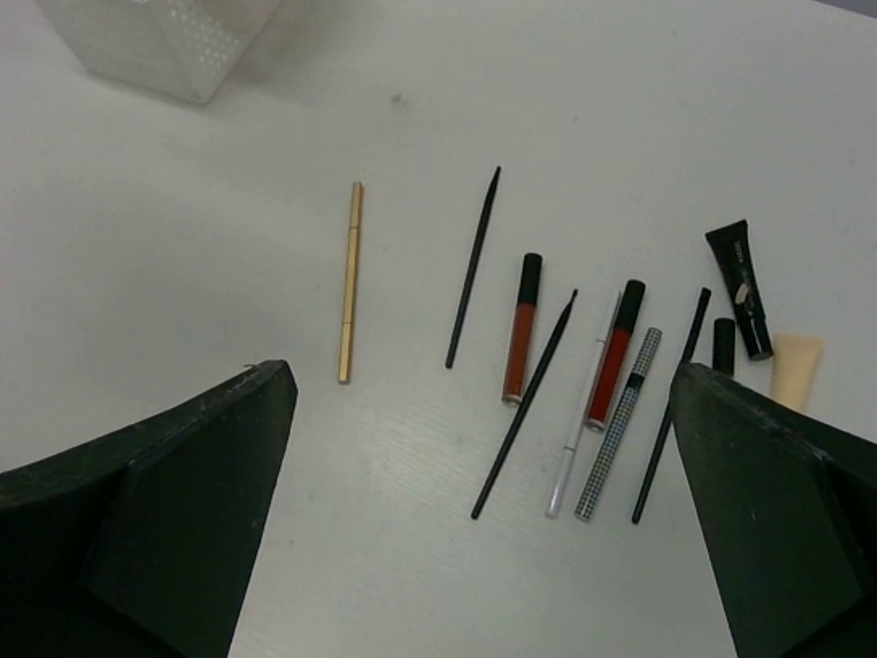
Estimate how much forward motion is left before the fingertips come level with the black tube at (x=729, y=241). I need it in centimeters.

roughly 22.7 centimeters

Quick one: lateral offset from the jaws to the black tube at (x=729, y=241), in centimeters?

17.0 centimeters to the right

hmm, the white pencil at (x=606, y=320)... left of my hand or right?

right

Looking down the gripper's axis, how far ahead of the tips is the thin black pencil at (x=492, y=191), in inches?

roughly 10.8 inches

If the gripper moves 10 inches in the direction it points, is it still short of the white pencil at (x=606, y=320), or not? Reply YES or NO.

NO

